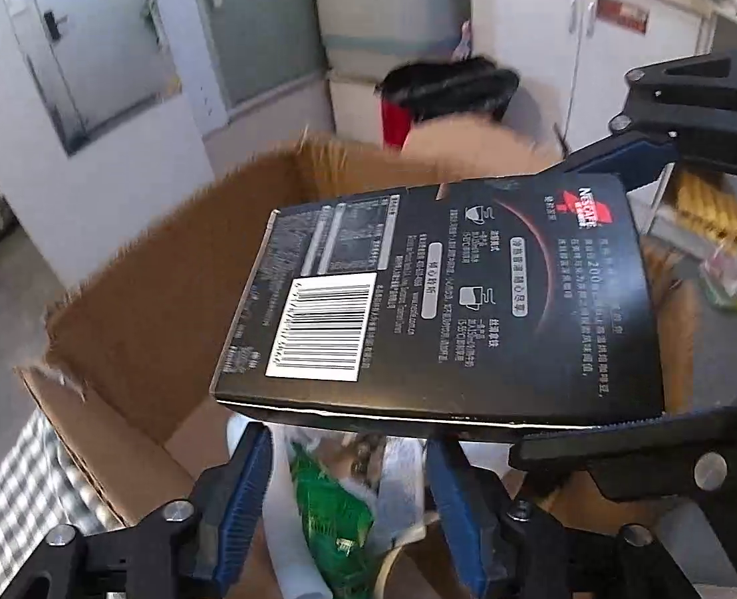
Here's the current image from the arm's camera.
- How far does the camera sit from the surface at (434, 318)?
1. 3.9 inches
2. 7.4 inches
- 1. 3.9 inches
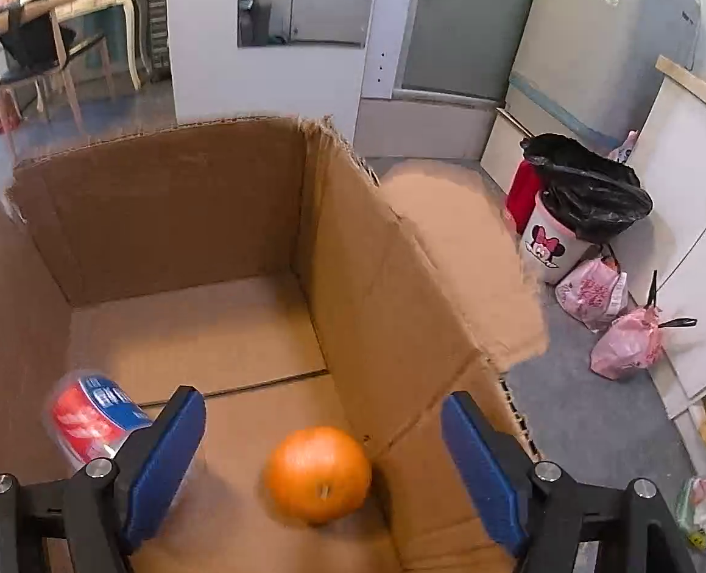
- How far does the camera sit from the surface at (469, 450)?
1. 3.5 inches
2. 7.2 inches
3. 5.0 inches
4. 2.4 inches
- 1. 3.5 inches
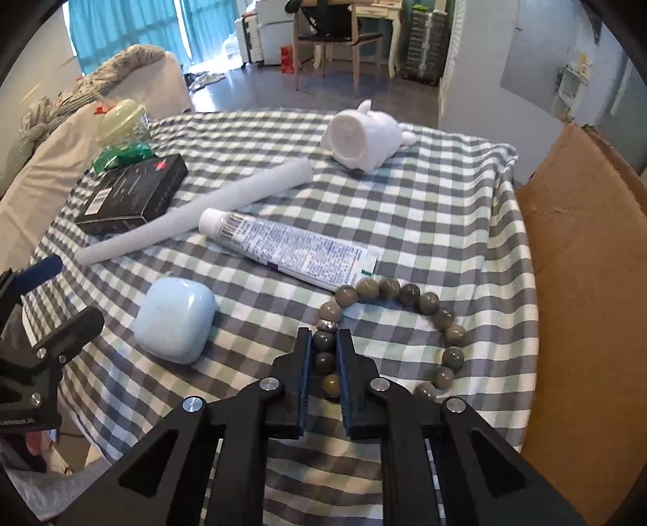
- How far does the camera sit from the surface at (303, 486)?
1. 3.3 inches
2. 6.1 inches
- 1. 3.3 inches
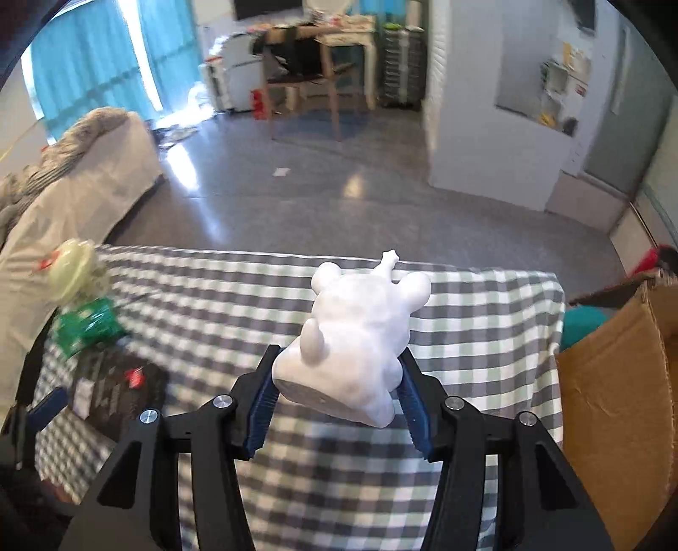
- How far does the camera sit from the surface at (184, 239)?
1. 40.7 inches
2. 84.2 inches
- 1. 40.7 inches
